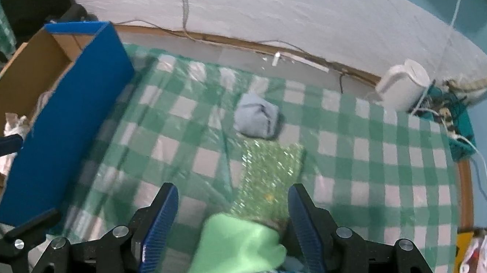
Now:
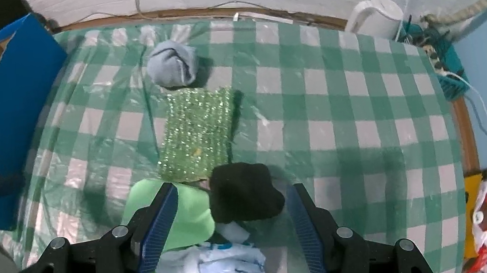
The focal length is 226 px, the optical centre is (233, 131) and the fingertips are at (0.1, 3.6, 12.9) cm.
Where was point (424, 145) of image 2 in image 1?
[431, 208]
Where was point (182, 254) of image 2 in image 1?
out of view
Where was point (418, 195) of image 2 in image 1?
[421, 246]
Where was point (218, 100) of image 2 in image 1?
[290, 155]
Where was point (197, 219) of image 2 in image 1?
[270, 251]
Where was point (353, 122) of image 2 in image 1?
[383, 185]
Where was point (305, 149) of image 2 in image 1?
[347, 203]
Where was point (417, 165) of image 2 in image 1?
[423, 223]
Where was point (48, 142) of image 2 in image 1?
[116, 160]
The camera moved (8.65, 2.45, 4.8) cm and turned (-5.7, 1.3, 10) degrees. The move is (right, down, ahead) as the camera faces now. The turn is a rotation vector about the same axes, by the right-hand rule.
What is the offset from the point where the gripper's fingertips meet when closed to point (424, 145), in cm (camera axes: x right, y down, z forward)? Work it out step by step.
Same point in image 1: (431, 208)
Lens distortion: too large to triangulate
Depth ≈ 20.9 cm
Right of the camera ≈ 24.1 cm
Down from the camera ≈ 1.8 cm
Offset = (right, down, depth) - fingertips = (24.1, 1.8, 20.9) - (0.1, 3.6, 12.9) = (24.0, -1.8, 8.0) cm
Between the fingers? no
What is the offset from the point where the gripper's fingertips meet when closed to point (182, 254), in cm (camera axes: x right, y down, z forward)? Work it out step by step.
Same point in image 1: out of view, so can't triangulate
Depth ≈ 16.6 cm
Right of the camera ≈ -4.3 cm
Down from the camera ≈ 10.3 cm
Offset = (right, down, depth) - fingertips = (-4.3, 10.3, 16.6) - (0.1, 3.6, 12.9) = (-4.4, 6.7, 3.7) cm
Between the fingers? no
